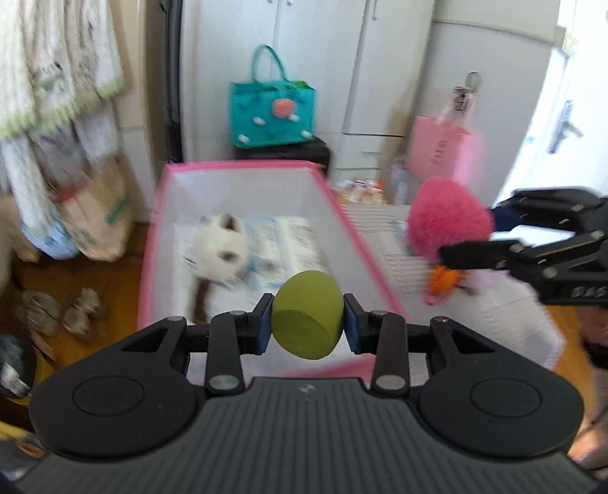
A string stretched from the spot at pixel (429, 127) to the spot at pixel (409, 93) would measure 26.7 cm.
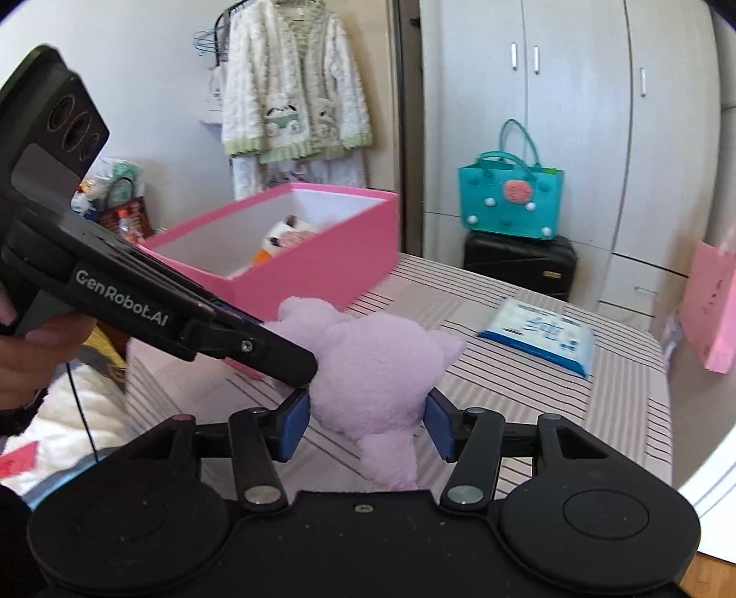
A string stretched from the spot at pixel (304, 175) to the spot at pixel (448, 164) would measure 70.5 cm.
